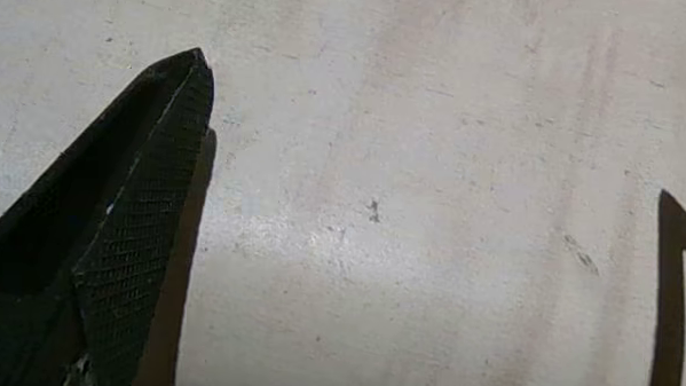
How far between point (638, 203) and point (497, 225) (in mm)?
33

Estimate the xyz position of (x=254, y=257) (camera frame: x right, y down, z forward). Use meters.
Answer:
(-0.016, 0.011, 0.140)

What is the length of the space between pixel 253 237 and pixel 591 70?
0.09 meters

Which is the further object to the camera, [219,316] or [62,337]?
[219,316]

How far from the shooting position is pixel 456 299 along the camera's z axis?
5.56 inches

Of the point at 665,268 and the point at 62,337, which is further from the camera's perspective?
the point at 665,268

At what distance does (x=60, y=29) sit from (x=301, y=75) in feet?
0.16

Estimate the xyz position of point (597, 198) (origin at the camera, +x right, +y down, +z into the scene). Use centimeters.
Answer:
(5.4, 0.1, 15.4)

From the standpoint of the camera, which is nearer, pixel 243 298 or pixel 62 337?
pixel 62 337

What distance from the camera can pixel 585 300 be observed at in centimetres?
14.4

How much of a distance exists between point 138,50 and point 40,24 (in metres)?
0.02

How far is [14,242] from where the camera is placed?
0.268ft

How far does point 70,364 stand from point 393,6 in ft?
0.36

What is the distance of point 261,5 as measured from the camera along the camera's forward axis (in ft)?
0.52

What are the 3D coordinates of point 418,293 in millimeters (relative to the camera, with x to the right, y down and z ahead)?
(14, 19, 141)

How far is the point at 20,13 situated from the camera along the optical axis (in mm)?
151

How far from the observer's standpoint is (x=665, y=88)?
167 millimetres

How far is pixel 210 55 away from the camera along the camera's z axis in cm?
15.4

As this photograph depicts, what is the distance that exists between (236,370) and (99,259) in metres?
0.06

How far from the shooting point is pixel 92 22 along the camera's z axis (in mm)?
152

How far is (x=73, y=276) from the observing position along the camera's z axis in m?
0.08
